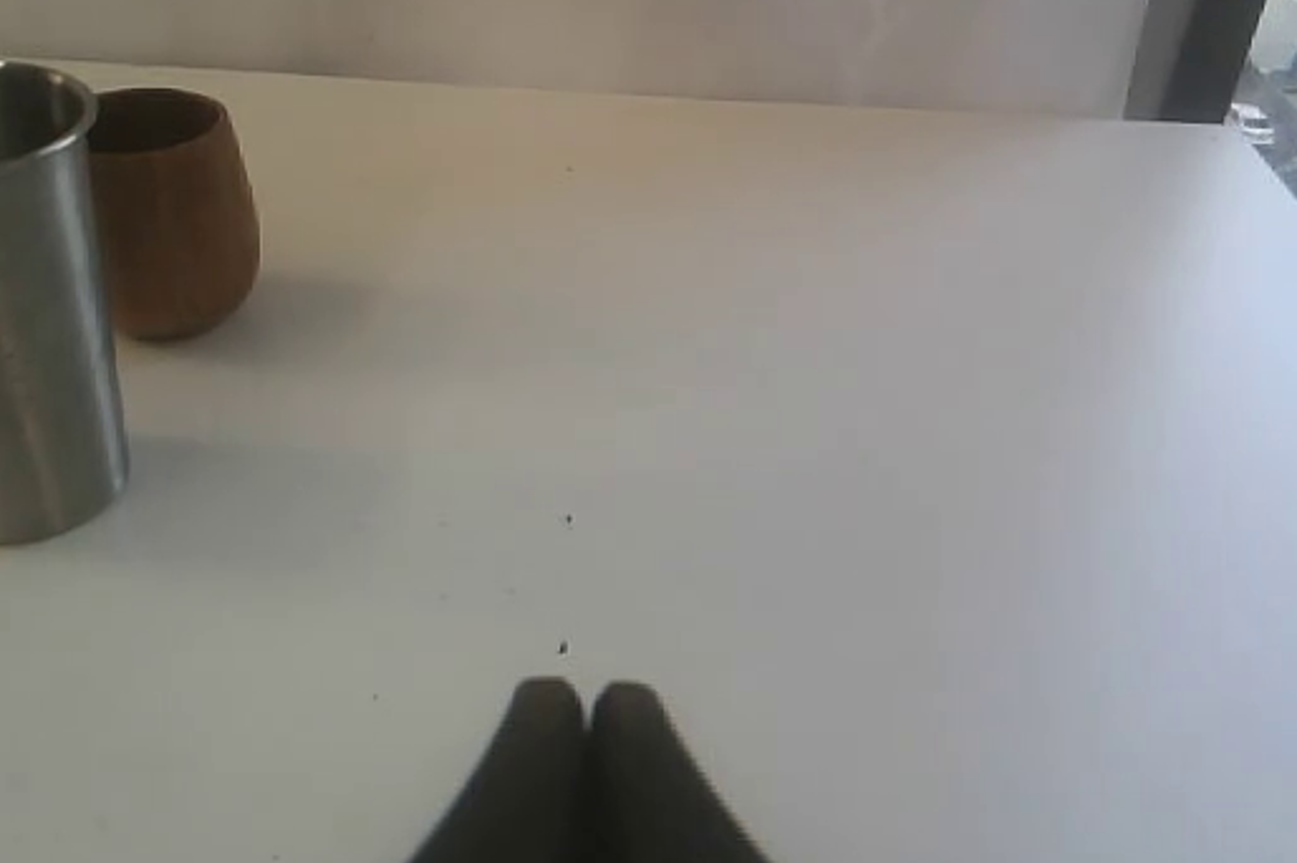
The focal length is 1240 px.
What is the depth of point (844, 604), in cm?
35.4
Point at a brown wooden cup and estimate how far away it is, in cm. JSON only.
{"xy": [175, 203], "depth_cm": 42.4}
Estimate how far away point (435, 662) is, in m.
0.330
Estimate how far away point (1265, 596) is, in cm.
36.1
